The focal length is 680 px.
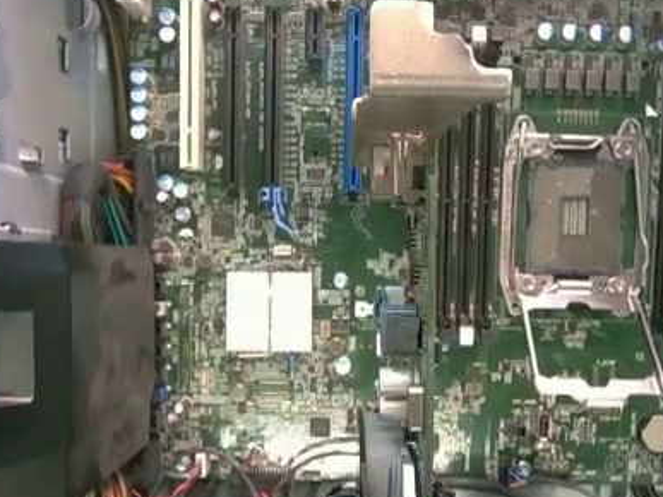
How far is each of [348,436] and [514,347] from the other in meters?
0.10

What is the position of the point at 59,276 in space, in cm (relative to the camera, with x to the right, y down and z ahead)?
(-9.4, 1.0, 23.7)

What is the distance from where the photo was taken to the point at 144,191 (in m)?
0.34

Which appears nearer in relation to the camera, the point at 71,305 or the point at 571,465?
the point at 71,305

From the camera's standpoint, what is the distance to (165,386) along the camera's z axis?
0.35 metres

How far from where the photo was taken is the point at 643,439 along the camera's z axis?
0.34 metres

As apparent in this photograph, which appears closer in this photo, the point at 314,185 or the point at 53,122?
the point at 53,122

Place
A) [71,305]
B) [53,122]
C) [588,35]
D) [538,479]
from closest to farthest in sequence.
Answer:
[71,305] → [53,122] → [538,479] → [588,35]

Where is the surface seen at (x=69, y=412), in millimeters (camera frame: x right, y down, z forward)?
(-94, 59, 240)

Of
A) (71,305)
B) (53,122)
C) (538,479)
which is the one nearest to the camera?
(71,305)

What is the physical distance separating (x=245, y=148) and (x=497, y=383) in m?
0.18

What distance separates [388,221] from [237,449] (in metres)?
0.14

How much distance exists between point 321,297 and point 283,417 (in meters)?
0.07

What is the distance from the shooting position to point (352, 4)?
354mm

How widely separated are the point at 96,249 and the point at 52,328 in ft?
0.14

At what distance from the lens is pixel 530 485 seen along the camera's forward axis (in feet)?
1.15

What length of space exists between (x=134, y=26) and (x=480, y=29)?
6.84 inches

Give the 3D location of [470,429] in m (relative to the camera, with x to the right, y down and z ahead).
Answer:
(0.074, 0.096, 0.350)

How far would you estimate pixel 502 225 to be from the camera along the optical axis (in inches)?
13.76

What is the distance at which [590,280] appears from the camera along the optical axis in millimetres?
345

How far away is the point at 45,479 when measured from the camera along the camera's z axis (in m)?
0.23

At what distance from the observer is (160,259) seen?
34.5cm

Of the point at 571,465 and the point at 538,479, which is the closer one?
the point at 538,479
